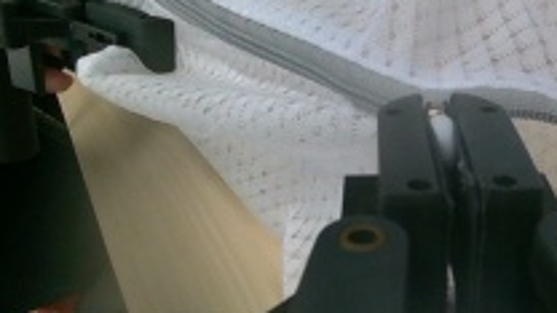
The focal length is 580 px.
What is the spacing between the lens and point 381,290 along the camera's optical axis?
6.0 centimetres

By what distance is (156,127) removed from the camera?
361mm

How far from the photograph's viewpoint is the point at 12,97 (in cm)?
30.2

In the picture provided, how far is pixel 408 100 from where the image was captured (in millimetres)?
109

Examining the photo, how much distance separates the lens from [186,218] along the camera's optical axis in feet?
0.978

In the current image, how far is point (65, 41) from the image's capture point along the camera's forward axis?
24.3 cm

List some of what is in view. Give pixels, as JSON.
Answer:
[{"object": "grey zipper strip", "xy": [354, 76]}]

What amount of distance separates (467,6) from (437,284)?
0.133m

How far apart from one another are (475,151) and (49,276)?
1.457m

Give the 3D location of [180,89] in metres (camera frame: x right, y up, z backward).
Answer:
(-0.034, 0.025, -0.221)

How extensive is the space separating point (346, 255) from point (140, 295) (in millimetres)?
257

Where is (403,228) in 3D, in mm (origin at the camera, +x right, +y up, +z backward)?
(15, -9, -69)

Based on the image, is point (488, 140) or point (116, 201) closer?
point (488, 140)

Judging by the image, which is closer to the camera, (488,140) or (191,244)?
(488,140)

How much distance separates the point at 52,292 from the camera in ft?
4.762

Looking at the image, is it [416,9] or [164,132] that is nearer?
[416,9]

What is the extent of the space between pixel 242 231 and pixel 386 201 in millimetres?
185

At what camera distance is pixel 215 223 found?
10.89 inches
